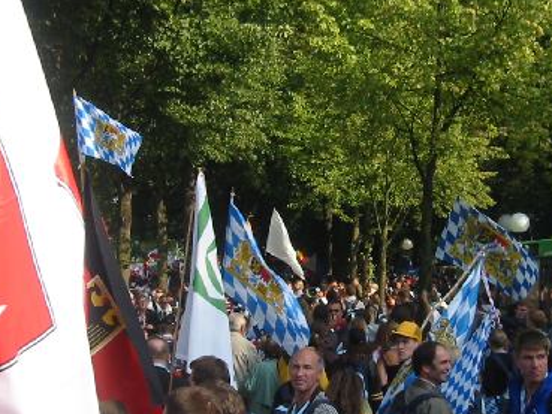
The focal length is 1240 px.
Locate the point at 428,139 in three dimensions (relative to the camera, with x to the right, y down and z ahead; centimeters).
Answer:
(287, -127, 2329)

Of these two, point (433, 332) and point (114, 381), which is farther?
point (433, 332)

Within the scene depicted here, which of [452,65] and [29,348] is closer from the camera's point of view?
[29,348]

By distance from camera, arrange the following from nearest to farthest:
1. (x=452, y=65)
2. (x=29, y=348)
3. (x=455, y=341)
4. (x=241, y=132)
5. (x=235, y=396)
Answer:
(x=29, y=348) → (x=235, y=396) → (x=455, y=341) → (x=452, y=65) → (x=241, y=132)

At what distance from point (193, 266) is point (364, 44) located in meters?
14.8

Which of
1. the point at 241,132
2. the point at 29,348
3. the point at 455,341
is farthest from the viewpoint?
the point at 241,132

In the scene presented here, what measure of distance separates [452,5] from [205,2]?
18.7 feet

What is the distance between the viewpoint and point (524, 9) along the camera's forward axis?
839 inches

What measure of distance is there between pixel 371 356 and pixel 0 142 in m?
6.79

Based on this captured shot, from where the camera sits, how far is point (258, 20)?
29788mm

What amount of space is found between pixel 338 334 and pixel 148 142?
45.3ft

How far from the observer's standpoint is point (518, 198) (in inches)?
1523

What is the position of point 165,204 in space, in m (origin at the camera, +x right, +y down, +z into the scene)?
(-3.66, -0.10, 40.94)

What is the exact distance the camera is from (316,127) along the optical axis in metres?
33.7

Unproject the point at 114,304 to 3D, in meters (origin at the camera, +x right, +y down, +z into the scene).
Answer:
(-0.78, 0.47, 5.97)

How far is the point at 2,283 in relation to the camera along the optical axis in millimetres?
4155

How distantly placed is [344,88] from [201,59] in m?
3.61

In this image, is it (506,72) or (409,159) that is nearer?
(506,72)

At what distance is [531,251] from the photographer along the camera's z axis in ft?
74.6

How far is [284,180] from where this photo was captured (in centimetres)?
4025

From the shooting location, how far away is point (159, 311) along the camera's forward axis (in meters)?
23.8

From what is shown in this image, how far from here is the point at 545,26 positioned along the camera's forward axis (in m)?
22.0

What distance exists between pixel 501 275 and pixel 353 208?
29.1 metres
